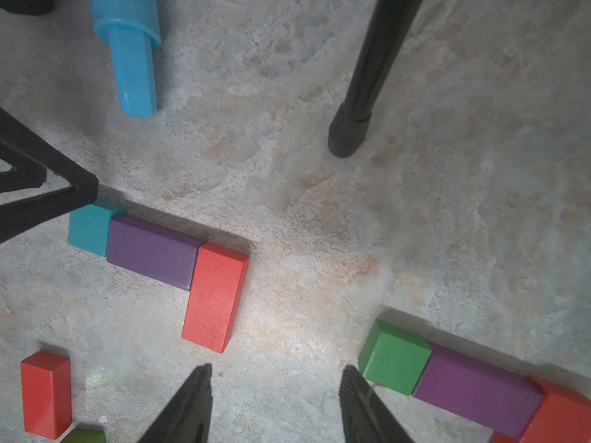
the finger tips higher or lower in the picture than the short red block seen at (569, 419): Higher.
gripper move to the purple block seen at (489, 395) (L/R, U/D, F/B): Right by 11.9 centimeters; down by 4.9 centimeters; forward by 2.4 centimeters.
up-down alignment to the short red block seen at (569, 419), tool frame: Down by 5.4 centimeters.
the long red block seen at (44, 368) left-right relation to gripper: Left.
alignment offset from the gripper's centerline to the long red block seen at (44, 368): Left by 17.9 centimeters; down by 8.6 centimeters.
